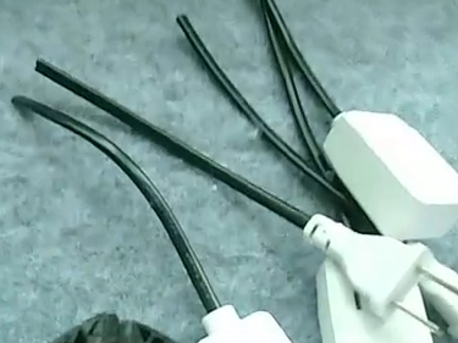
Q1. In the real world, how long is the white block?
[A] 22.2 centimetres
[B] 44.1 centimetres
[C] 5.6 centimetres
[D] 11.2 centimetres
A1. C

Q2. Camera-to-white block range?
[A] 28.4 centimetres
[B] 18.2 centimetres
A2. B

Q3. Range to the loose plug?
[A] 3.9 centimetres
[B] 10.5 centimetres
[C] 6.4 centimetres
[D] 17.1 centimetres
A3. D

